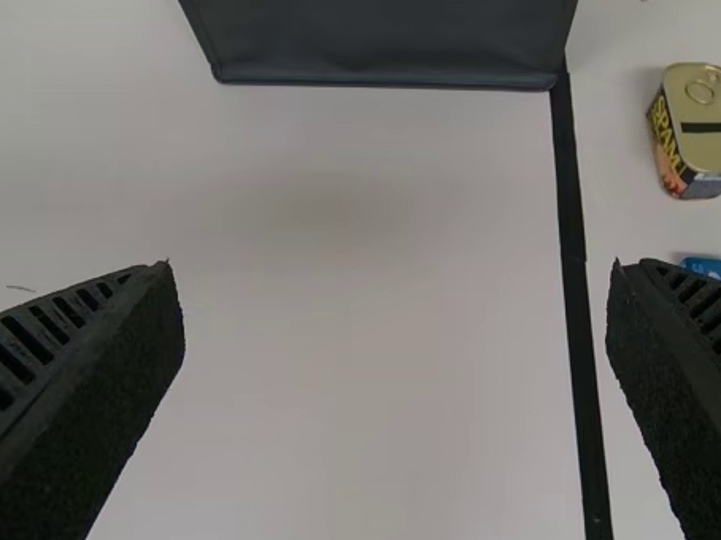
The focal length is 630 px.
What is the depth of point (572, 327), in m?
0.449
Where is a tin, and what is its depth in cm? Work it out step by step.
Pixel: (697, 124)
Edges: (681, 64), (714, 195)
Size in pixels = √((714 - 681)² + (195 - 64)²) = 135 px
Actual size ≈ 10.9 cm
Depth = focal length · actual size / size in pixels = 630 · 10.9 / 135 = 50.9 cm
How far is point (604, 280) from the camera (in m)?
0.466
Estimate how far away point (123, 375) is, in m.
0.092
